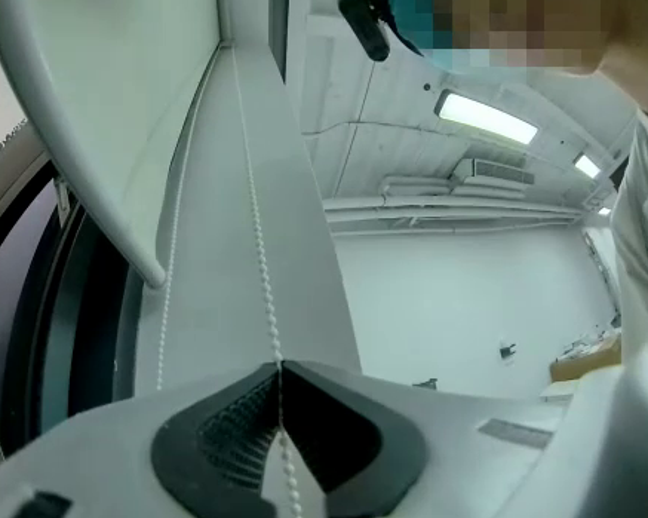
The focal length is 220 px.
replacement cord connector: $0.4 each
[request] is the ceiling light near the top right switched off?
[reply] No, it's lit.
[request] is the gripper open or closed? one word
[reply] Closed
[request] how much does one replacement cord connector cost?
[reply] $0.4 each
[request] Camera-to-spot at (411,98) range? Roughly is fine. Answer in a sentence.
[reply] The photo places the spot at (411,98) at a depth of 142 cm.
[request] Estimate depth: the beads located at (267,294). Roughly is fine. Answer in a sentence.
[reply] The camera is separated from the beads located at (267,294) by 22 cm.
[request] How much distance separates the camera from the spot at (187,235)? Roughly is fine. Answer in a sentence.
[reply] From the lens, the spot at (187,235) is about 24 cm away.
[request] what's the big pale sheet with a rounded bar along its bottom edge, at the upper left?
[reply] It looks like a roller blind.
